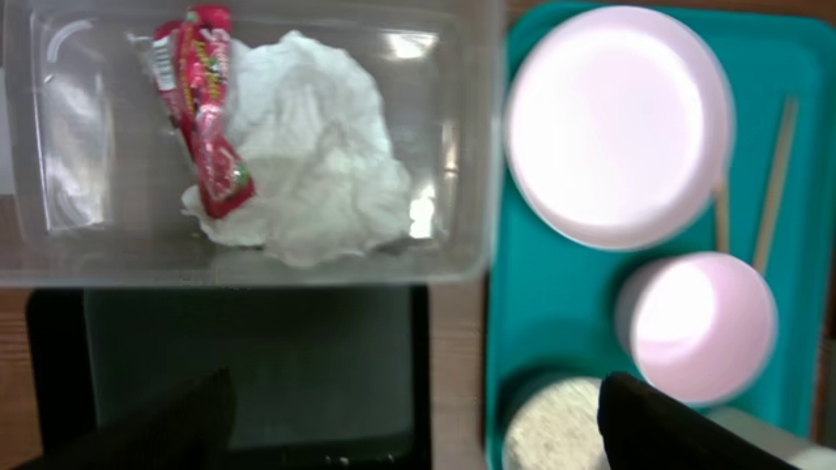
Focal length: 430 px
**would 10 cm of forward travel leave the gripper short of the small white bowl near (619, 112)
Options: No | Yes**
Yes

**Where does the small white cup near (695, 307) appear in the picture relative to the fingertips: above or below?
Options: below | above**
above

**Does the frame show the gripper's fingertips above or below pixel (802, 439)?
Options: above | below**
above

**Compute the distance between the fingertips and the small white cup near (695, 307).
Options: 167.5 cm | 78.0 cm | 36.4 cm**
36.4 cm

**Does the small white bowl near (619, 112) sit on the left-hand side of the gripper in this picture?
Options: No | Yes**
No

